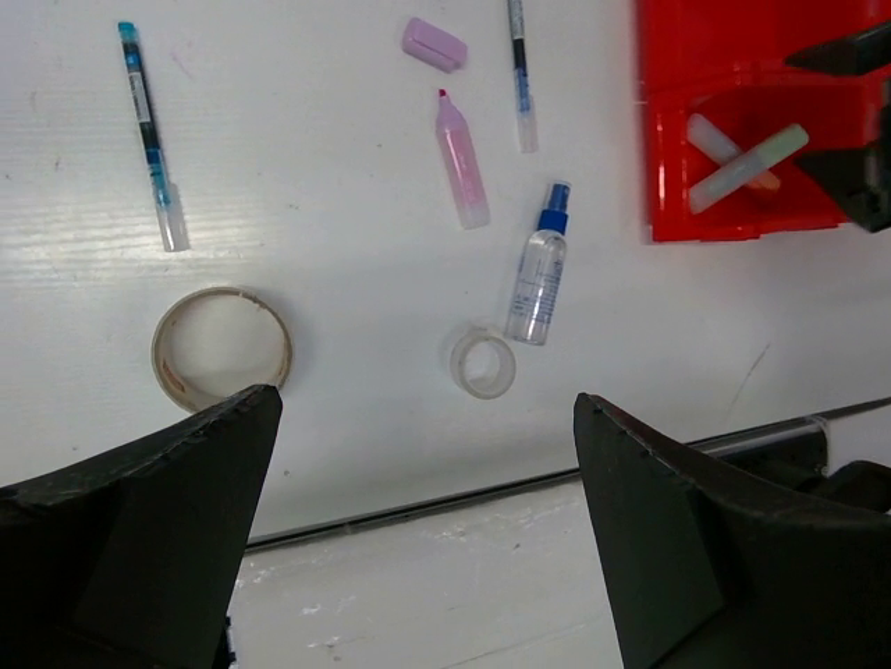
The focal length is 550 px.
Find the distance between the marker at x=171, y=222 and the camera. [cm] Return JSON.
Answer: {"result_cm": 36.1}
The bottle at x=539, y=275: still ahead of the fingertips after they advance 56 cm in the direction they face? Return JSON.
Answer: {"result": false}
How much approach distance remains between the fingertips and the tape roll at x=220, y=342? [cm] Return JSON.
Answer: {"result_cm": 15.7}
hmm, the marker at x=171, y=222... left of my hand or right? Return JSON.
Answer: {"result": "left"}
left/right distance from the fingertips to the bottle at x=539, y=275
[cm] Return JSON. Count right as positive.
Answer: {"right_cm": 7.8}
